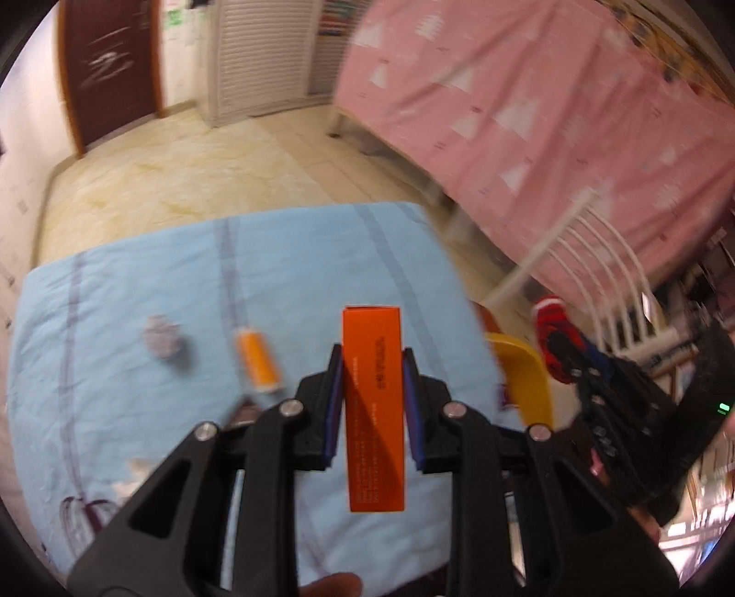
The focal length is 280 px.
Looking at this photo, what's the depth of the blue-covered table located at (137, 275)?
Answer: 0.216 m.
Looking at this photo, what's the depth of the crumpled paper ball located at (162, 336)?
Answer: 0.180 m.
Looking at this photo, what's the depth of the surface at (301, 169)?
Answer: 1.501 m.
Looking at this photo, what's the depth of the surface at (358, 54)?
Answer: 1.224 m.
